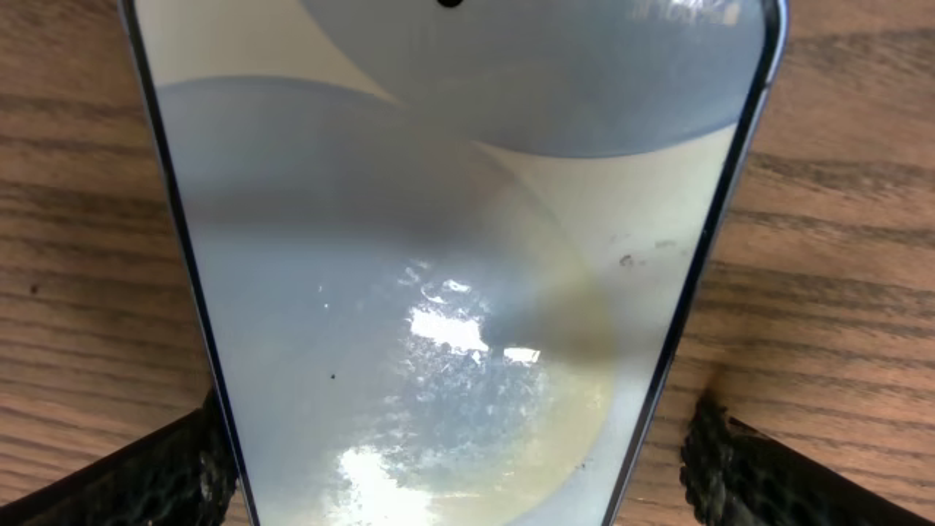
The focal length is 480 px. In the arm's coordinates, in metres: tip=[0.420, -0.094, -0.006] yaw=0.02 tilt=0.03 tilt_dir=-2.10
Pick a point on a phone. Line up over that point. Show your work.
Phone: at (453, 162)
Going straight down, the gripper lands at: (464, 431)
Offset right in the picture ≈ -0.001 m
Offset up in the picture ≈ 0.056 m
Picture right, in the arm's axes = (cos(yaw), sin(yaw)) = (cos(0.02), sin(0.02)) = (1.000, 0.020)
Picture up, in the arm's axes = (-sin(yaw), cos(yaw)) = (-0.020, 1.000)
Move = offset right × picture right + offset up × picture up = -0.001 × (1.000, 0.020) + 0.056 × (-0.020, 1.000) = (-0.002, 0.056) m
New position = tip + move = (0.420, -0.094) + (-0.002, 0.056) = (0.418, -0.038) m
Distance to move = √((-0.002)² + 0.056²) = 0.056 m
Lined up to begin with (within 0.02 m)? 0.056 ≥ 0.02, so no
